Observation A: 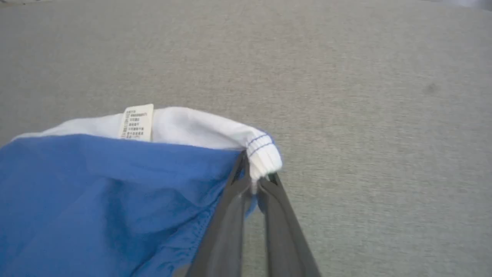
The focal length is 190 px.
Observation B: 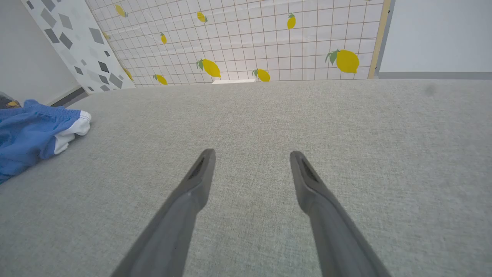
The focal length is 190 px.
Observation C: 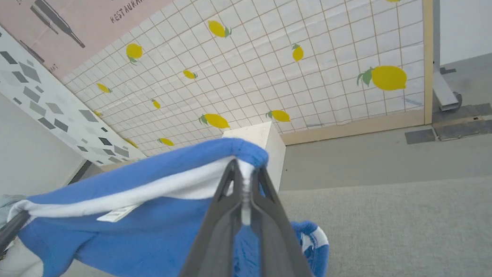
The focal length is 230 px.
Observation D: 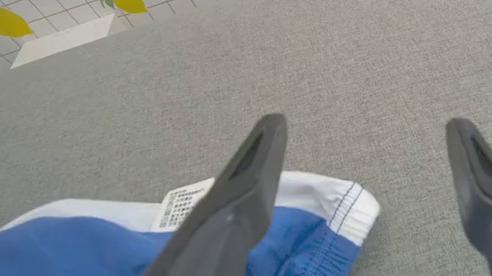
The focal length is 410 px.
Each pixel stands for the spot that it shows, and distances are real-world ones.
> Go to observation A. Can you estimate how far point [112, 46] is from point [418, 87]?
33.2 centimeters
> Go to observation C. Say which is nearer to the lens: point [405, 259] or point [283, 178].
point [405, 259]
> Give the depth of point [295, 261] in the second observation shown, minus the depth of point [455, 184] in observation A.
-2.4 centimeters
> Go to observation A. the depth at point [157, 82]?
19.4 centimeters
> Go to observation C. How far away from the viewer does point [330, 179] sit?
75.2 centimeters
